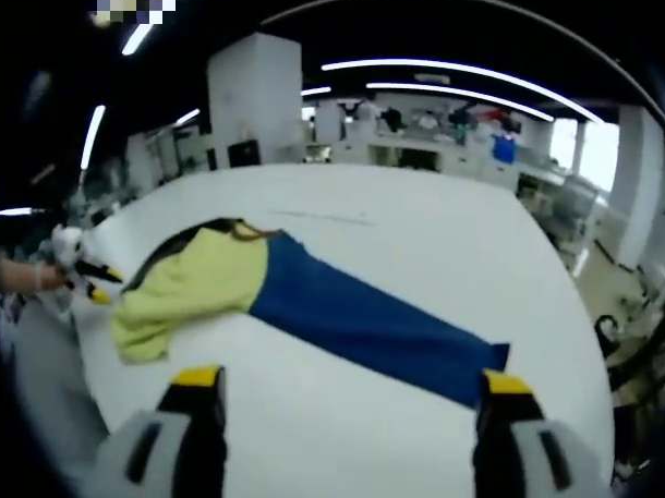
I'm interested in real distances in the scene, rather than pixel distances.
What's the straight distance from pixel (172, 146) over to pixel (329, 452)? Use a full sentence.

Pixel (172, 146) and pixel (329, 452) sit about 259.8 inches from each other.

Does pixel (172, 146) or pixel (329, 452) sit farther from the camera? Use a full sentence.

For pixel (172, 146) versus pixel (329, 452), the deeper object is pixel (172, 146).

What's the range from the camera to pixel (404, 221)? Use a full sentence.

In this image, the depth of pixel (404, 221) is roughly 19.1 inches.

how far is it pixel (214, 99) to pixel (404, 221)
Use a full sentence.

A straight line from pixel (214, 99) to pixel (404, 221) would be 137.7 inches long.

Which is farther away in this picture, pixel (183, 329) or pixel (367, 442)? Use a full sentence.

When pixel (183, 329) and pixel (367, 442) are compared by camera distance, the farther is pixel (183, 329).

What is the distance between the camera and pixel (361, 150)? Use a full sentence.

Measured from the camera, pixel (361, 150) is 88.7 inches away.

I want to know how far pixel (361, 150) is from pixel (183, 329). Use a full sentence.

The distance separating pixel (361, 150) and pixel (183, 329) is roughly 92.9 inches.

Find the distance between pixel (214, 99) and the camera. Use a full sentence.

From the viewpoint of this photo, pixel (214, 99) is 97.8 inches away.

